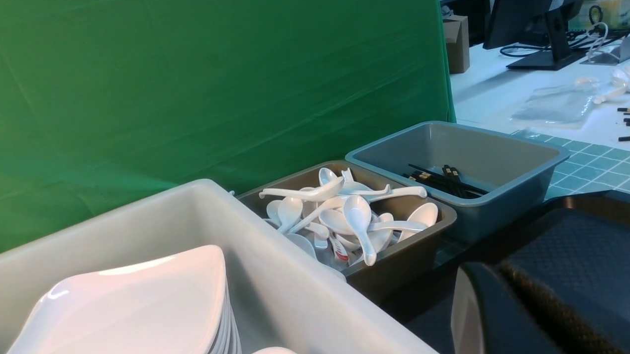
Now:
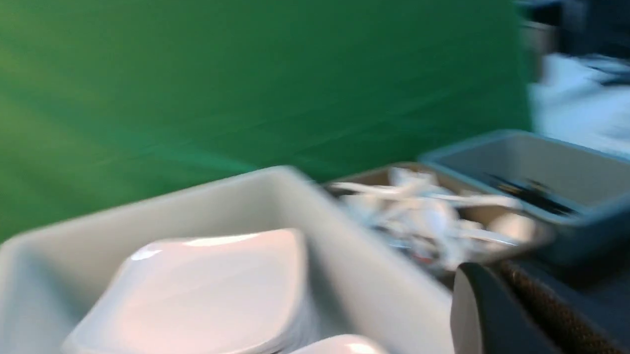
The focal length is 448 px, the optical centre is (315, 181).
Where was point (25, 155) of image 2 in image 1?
out of view
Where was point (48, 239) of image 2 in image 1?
out of view
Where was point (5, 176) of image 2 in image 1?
out of view
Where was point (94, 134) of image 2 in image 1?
out of view
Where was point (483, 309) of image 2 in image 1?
on the gripper
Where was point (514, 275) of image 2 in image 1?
on the gripper
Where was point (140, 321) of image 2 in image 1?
out of view
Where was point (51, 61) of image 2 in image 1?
out of view
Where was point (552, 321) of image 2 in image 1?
on the gripper
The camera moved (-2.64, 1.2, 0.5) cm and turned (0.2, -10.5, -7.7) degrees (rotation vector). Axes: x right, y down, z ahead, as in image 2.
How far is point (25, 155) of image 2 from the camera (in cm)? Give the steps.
Match in image 1: out of view, so can't triangulate
Estimated depth ≈ 59.6 cm
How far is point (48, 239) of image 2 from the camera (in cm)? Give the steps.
Match in image 1: out of view, so can't triangulate
Estimated depth ≈ 60.2 cm
